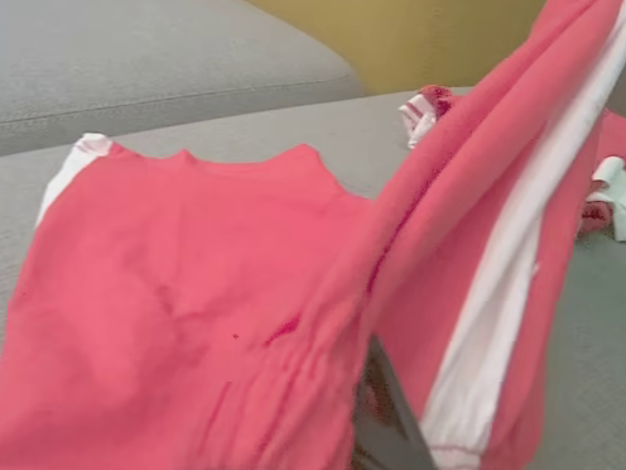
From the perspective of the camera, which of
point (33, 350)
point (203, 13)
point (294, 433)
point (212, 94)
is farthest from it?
point (203, 13)

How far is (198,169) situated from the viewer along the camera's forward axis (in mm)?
351

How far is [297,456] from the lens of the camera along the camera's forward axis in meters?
0.07

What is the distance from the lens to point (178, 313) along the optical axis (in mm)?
241

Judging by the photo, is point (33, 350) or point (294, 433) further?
point (33, 350)

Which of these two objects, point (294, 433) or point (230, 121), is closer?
point (294, 433)

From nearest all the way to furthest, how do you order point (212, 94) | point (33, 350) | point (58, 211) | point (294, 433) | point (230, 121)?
point (294, 433) → point (33, 350) → point (58, 211) → point (230, 121) → point (212, 94)

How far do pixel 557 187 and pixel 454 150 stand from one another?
0.03m

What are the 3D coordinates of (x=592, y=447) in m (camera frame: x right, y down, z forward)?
(0.113, 0.086, 0.239)

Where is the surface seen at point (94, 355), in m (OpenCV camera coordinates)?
(-0.076, 0.042, 0.213)

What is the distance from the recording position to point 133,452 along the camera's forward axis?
18.2cm

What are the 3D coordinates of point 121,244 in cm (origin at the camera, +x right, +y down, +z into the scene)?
(-8.5, 0.5, 27.8)

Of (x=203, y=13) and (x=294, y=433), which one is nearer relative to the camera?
(x=294, y=433)

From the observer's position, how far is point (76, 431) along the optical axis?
182mm

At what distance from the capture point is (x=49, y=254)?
27.0 cm

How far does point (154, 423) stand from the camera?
0.629ft

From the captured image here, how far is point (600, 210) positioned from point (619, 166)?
0.05m

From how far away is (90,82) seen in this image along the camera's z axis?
23.24 inches

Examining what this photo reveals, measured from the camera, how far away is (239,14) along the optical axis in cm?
82.4

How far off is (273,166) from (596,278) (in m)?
0.20

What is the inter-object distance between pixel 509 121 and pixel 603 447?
15.3 cm

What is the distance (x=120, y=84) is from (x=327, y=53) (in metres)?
0.29
